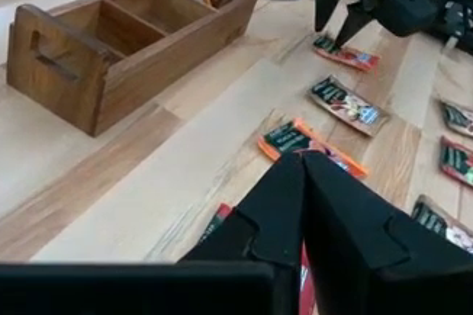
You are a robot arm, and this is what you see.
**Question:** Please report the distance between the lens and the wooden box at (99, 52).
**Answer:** It's roughly 0.28 m from the lens.

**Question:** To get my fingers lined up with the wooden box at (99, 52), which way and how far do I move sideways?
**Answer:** Just about 0.11 m left.

